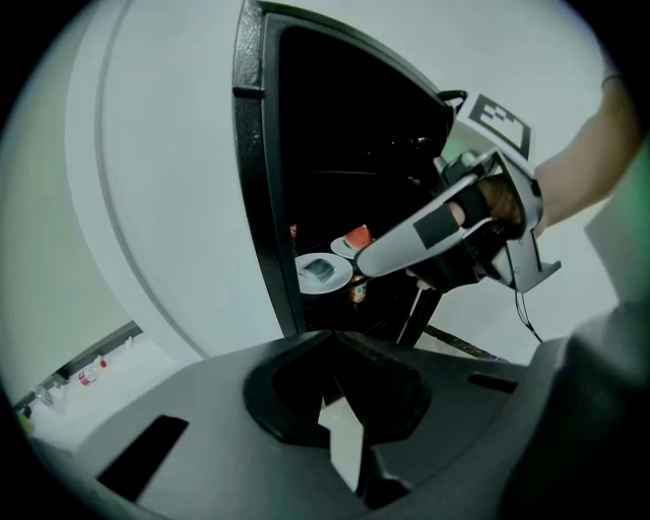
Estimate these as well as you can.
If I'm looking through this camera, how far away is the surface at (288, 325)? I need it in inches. 7.0 inches.
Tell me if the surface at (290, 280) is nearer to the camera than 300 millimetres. Yes.
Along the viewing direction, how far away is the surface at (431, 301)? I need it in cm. 35.3 centimetres.
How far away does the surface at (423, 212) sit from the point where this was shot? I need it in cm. 8.1 centimetres.
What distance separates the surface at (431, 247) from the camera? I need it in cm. 8.3 centimetres.
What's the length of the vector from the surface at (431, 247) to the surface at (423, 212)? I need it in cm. 2.1 centimetres.
